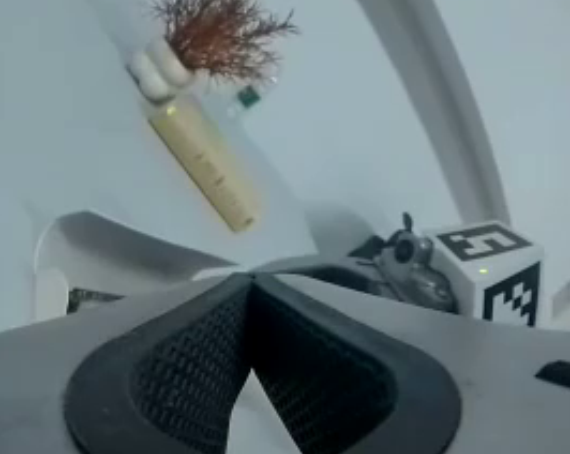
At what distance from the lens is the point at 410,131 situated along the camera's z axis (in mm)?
1170

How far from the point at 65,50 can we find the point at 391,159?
3.784ft

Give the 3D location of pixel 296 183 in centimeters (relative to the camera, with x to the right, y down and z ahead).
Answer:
(4.5, -15.9, 120.1)

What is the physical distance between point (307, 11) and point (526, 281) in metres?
0.959

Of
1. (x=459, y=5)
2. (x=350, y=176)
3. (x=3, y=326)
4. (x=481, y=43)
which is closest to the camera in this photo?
(x=3, y=326)

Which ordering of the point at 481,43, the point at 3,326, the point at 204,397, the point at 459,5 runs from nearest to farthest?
the point at 204,397 → the point at 3,326 → the point at 459,5 → the point at 481,43

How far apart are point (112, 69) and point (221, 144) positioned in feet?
0.712

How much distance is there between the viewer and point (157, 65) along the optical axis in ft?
1.375

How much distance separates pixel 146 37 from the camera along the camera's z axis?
58.3cm

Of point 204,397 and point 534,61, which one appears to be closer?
point 204,397

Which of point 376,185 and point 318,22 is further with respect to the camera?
point 376,185

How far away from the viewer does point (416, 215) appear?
55.58 inches

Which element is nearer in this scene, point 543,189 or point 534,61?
point 534,61

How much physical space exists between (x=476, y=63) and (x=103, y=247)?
1.162 metres

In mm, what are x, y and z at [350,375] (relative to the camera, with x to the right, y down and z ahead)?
(15, 35, 79)

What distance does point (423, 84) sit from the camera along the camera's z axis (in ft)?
3.503

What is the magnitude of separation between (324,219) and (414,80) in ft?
2.071

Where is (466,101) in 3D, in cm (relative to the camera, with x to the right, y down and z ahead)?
(66.1, -40.6, 103.7)

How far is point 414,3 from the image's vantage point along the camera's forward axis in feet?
2.783

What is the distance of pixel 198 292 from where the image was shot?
0.101 m

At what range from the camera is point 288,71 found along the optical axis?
37.53 inches

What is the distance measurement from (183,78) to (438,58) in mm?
955

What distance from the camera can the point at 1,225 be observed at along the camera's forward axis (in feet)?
0.520
